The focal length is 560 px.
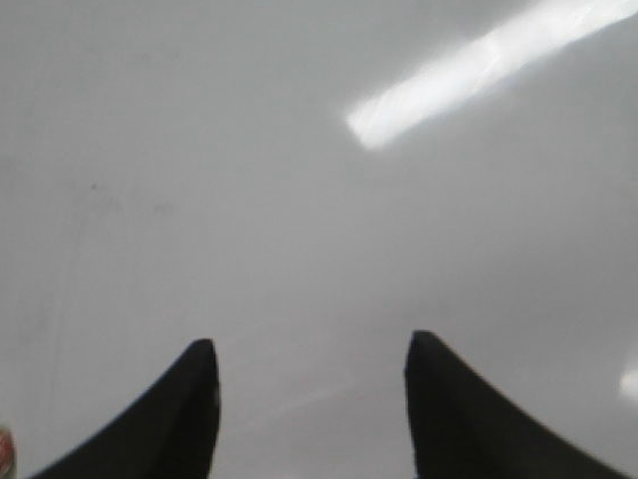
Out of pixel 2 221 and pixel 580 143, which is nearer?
pixel 580 143

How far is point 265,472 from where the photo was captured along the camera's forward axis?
0.09 metres

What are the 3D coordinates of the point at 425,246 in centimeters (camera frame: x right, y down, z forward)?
(5.6, 0.4, 29.4)

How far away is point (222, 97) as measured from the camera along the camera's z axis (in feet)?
1.20

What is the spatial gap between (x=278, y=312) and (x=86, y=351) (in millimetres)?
144

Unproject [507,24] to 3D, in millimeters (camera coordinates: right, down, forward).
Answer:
(100, -114, 298)

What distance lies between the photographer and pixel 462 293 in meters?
0.28

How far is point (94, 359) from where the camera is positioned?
1.211 ft

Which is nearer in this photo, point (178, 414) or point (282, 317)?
point (178, 414)

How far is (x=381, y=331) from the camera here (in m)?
0.30

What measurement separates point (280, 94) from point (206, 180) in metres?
0.07

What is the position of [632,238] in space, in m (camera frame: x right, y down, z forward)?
(0.143, 0.000, 0.259)

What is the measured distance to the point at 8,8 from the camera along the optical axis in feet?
1.56

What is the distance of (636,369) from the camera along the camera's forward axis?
0.25 metres

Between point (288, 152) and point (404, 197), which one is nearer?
point (404, 197)

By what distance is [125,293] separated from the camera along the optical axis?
0.37 meters

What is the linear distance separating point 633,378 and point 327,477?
0.15 m

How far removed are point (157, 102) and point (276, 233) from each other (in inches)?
5.49

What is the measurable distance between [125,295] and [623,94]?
12.12 inches

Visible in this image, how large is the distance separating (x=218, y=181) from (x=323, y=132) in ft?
0.25

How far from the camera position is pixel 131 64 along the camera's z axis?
407mm

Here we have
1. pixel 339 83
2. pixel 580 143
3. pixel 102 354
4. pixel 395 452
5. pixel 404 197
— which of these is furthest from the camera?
pixel 102 354

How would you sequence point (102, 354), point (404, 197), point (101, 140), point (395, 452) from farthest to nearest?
point (101, 140) > point (102, 354) > point (404, 197) > point (395, 452)
